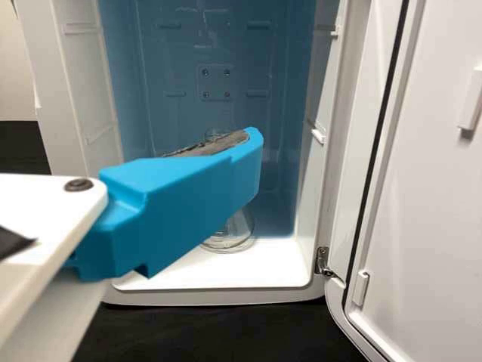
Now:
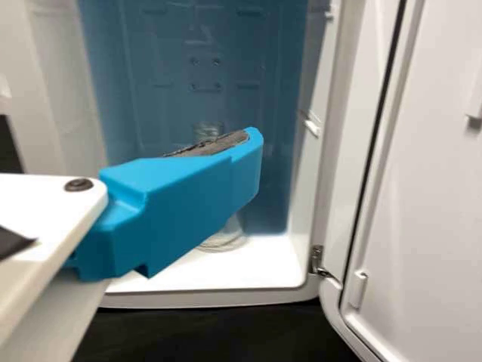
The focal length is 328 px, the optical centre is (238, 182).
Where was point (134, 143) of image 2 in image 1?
[148, 149]
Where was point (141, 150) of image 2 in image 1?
[154, 156]
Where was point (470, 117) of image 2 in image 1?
[462, 129]
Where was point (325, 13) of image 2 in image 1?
[331, 33]
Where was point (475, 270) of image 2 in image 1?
[468, 269]
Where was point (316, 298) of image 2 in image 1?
[322, 297]
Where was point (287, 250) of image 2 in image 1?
[293, 251]
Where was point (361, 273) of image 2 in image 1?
[363, 273]
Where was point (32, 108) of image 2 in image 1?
[61, 118]
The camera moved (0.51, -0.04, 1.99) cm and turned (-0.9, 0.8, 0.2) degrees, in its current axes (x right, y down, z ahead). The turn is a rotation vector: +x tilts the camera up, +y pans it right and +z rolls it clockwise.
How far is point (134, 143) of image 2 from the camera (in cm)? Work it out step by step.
In image 1: (148, 149)
Lens distortion: small
Without the rotation = (148, 149) rotated by (0.9, -0.8, -0.2) degrees = (143, 144)
Disparity in x = 143 - 134 = 9 px, too small to triangulate
Depth by eye ≈ 45.5 cm
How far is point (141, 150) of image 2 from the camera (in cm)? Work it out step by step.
In image 1: (154, 156)
Lens distortion: small
Without the rotation = (154, 156) rotated by (0.9, -0.8, -0.2) degrees = (149, 151)
Disparity in x = 149 - 141 = 8 px, too small to triangulate
Depth by eye ≈ 46.4 cm
